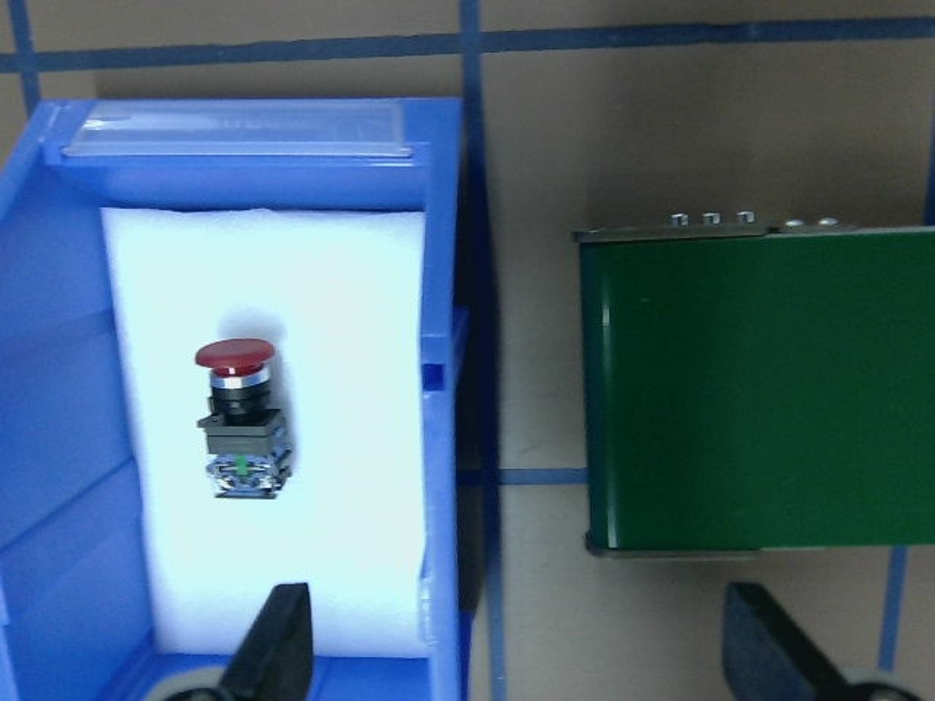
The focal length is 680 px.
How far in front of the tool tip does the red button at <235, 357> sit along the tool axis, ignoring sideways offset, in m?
about 0.170 metres
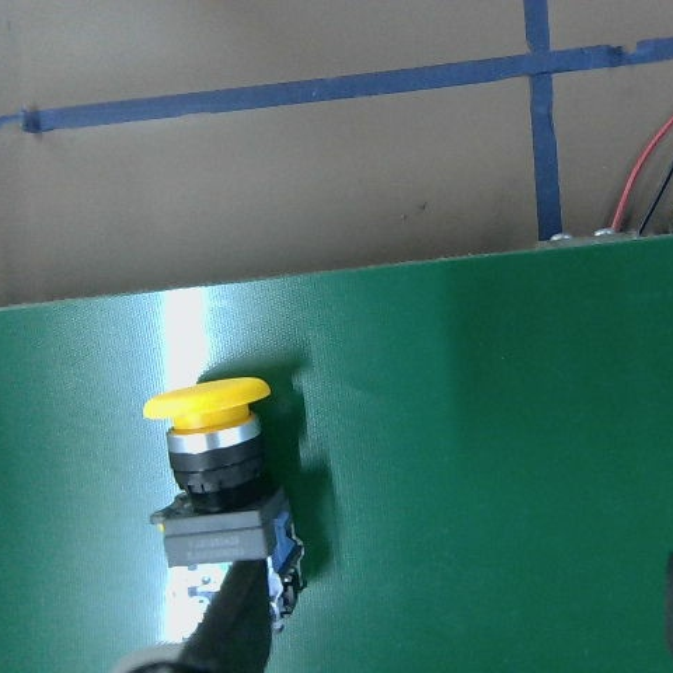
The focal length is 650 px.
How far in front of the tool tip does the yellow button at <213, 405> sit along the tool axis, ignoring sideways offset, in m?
about 0.057 metres
